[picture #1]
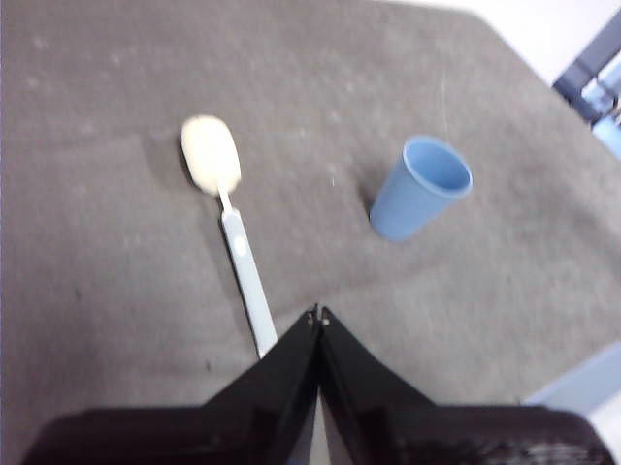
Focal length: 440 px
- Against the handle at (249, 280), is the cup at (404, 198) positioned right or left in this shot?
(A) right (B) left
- (A)
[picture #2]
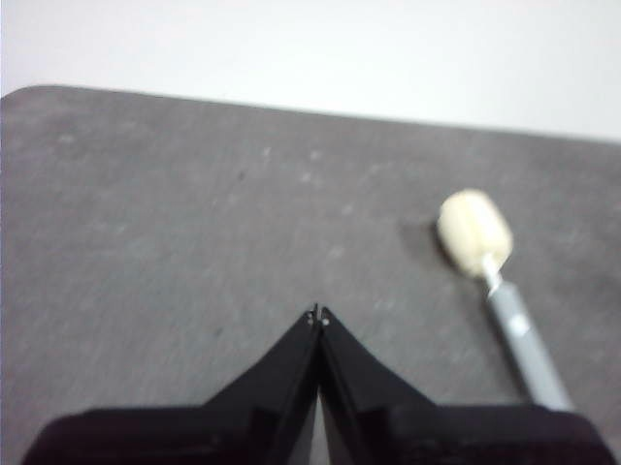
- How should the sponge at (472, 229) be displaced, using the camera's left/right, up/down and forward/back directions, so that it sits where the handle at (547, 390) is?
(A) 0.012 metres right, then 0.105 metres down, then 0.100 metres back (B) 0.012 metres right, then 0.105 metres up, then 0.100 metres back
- (A)
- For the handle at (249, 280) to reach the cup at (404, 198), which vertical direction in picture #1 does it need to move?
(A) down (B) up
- (B)
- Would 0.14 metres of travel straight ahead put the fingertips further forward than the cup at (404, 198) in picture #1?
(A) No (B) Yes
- (A)
